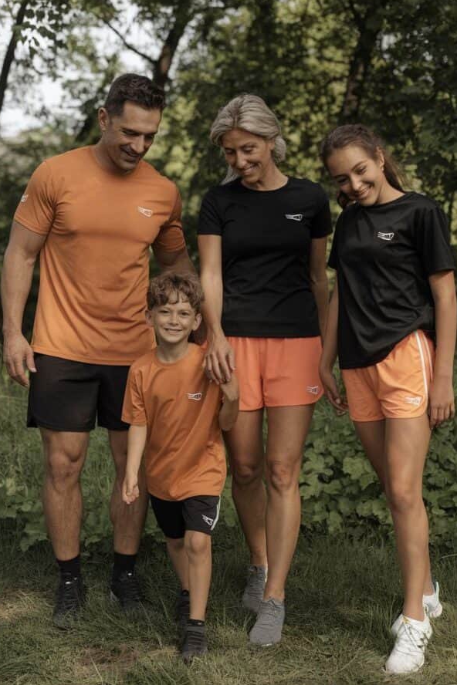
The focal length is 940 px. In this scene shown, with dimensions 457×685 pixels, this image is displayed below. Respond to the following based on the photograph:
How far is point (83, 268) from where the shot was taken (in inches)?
157

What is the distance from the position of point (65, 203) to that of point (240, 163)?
76 centimetres

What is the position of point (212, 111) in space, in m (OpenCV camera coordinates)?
(-0.17, -2.44, 9.95)

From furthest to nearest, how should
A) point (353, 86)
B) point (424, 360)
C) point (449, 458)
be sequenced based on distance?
point (353, 86)
point (449, 458)
point (424, 360)

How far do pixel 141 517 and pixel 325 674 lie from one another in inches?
45.5

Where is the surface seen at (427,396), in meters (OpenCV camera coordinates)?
(0.75, 0.21, 3.55)

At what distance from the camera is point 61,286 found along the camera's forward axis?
13.2ft

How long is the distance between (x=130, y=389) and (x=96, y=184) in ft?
2.91

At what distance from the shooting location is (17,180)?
12391 mm

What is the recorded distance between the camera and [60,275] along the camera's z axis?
158 inches

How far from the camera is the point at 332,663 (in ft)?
12.0

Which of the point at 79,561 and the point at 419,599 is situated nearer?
the point at 419,599

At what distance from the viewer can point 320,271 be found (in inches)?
159

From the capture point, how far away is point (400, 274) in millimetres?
3542

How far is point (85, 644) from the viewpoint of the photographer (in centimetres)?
390

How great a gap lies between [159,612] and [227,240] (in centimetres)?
166

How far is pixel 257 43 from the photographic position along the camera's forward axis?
10181 mm

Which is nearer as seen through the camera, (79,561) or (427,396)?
(427,396)

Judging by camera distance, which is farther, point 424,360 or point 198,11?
point 198,11

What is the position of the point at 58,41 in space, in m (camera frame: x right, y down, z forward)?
(-1.48, -2.62, 8.21)

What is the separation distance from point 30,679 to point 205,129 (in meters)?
7.23

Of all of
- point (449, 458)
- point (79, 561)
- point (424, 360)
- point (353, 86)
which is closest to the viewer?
point (424, 360)

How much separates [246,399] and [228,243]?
0.66 meters
